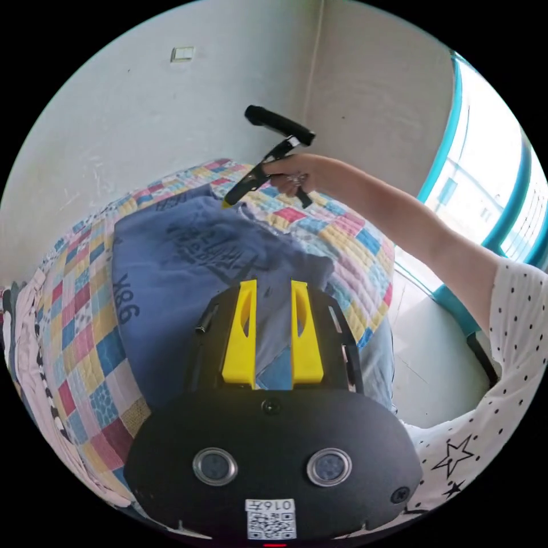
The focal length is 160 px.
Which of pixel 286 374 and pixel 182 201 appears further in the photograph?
pixel 182 201

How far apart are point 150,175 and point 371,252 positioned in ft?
3.235

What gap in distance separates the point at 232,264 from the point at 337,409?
10.95 inches

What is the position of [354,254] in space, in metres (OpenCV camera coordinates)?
(0.181, -0.055, 0.344)

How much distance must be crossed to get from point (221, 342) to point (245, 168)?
831 millimetres

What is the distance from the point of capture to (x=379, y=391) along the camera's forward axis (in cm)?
27.4

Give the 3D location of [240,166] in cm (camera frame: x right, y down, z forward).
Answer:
(-17.9, -55.5, 67.1)

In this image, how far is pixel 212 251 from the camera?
12.18 inches

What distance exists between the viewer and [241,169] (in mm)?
652

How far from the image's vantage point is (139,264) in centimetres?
27.3

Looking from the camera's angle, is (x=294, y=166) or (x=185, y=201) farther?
(x=185, y=201)

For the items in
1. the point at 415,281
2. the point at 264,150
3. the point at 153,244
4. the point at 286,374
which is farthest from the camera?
the point at 415,281

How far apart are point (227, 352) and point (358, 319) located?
0.288m

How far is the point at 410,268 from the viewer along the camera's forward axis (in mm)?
1339

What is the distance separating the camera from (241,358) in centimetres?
6.7

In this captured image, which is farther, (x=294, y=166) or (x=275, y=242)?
(x=275, y=242)

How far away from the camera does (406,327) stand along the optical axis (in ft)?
3.128

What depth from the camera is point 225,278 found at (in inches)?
10.48

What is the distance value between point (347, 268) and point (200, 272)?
0.295 m

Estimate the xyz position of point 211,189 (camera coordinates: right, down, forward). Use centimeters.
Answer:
(-22.4, -30.5, 47.4)

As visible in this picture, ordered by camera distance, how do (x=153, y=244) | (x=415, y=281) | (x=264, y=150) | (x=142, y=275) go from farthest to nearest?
1. (x=415, y=281)
2. (x=264, y=150)
3. (x=153, y=244)
4. (x=142, y=275)

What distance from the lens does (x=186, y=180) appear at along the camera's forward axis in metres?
0.575

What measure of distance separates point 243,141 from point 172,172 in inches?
19.53
